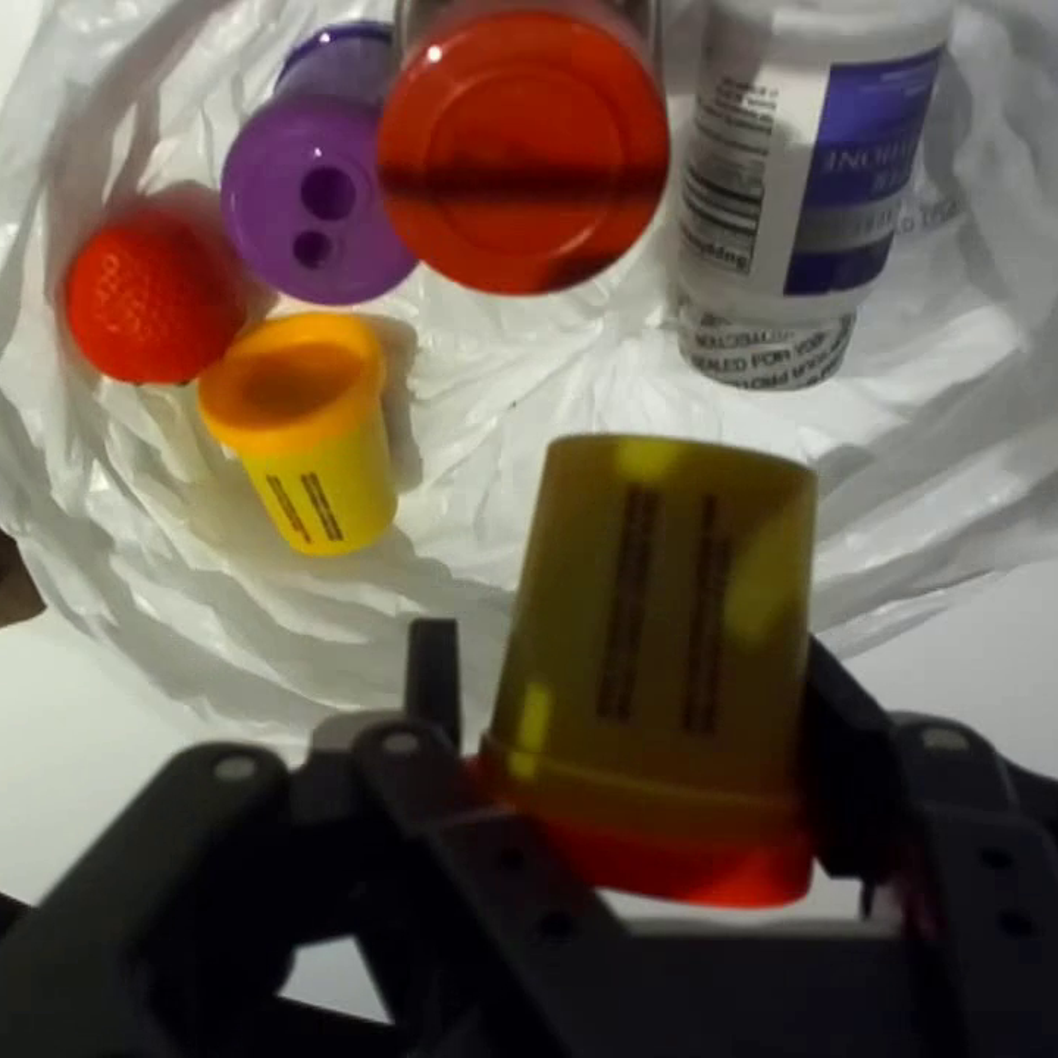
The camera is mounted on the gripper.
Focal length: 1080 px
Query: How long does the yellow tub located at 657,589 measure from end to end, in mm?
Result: around 59 mm
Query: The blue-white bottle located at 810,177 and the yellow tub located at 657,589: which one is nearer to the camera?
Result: the yellow tub
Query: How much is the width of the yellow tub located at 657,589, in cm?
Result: around 4.0 cm
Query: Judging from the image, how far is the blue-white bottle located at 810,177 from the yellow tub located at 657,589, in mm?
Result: around 120 mm
